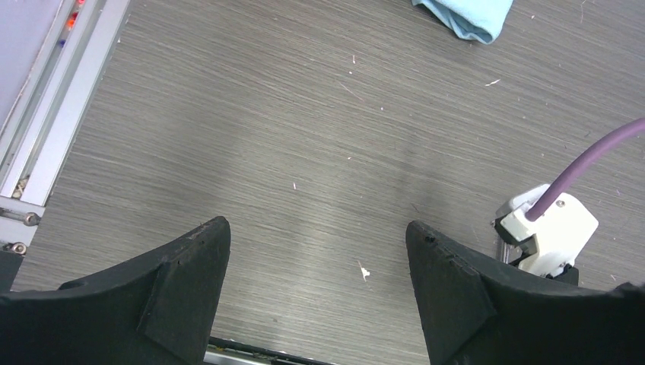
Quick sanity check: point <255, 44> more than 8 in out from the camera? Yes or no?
yes
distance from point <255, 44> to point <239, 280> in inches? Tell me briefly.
Just about 10.1 in.
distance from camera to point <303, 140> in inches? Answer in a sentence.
I'd say 14.3 in.
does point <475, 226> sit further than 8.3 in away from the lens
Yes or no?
yes
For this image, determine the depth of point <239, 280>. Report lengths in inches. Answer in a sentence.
Point <239, 280> sits about 13.1 in away.
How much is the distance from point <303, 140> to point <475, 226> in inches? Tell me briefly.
Just about 8.9 in.
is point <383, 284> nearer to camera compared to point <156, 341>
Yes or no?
no
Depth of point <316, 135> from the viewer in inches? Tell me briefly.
Looks like 14.4 in.
